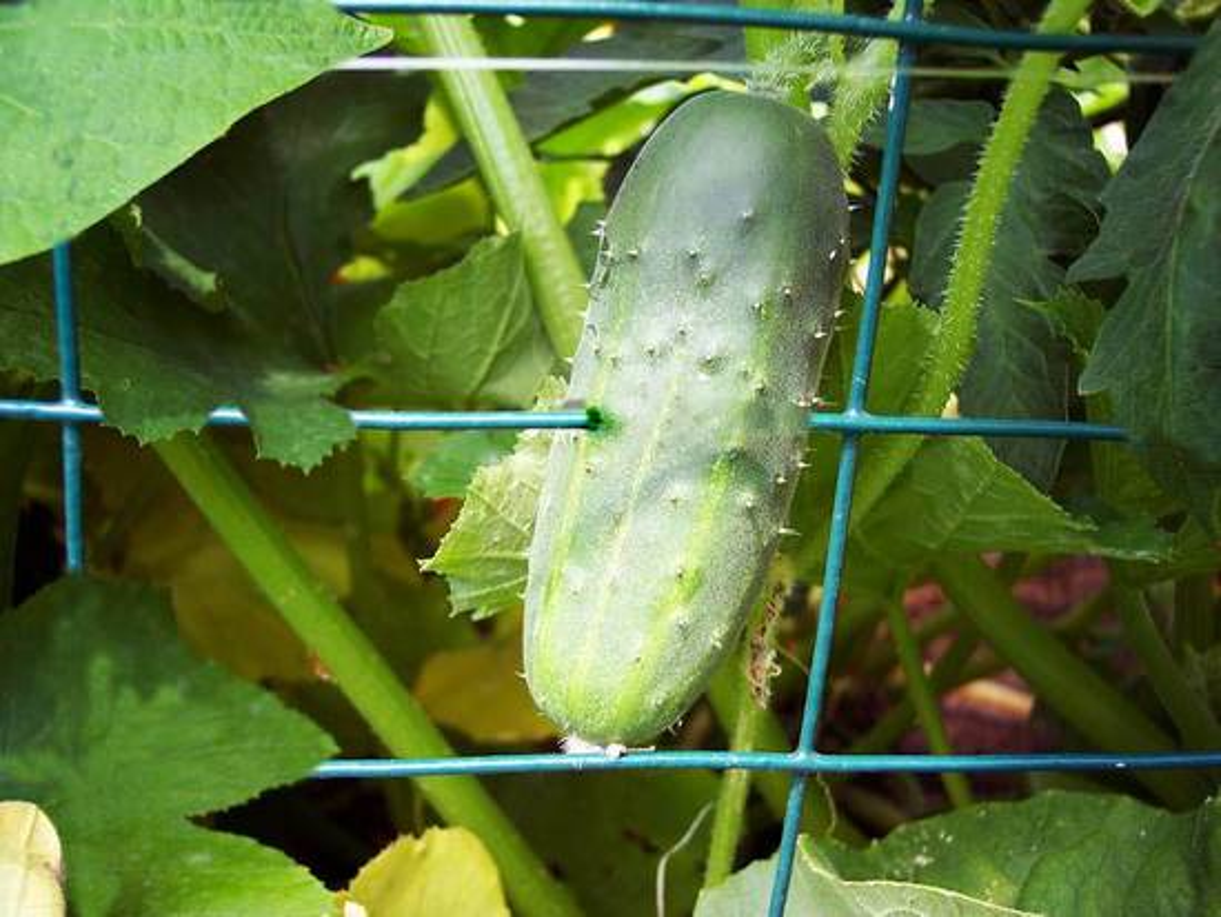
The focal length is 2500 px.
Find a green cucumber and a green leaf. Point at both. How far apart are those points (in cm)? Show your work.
Green cucumber: at (684, 416), depth ~ 34.2 cm
Green leaf: at (1022, 278), depth ~ 39.7 cm
Offset across the image ~ 6.0 cm
Depth offset = 39.7 - 34.2 = 5.5 cm
Straight-line distance = sqrt(offset across the image**2 + depth offset**2) = sqrt(6.0**2 + 5.5**2) = 8.1 cm
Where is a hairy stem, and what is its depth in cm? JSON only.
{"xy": [511, 176], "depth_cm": 43.0}
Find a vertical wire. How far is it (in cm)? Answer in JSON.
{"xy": [69, 400], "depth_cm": 36.1}
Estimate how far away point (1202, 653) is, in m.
0.46
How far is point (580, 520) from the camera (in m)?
0.35
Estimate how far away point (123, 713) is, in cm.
39.0
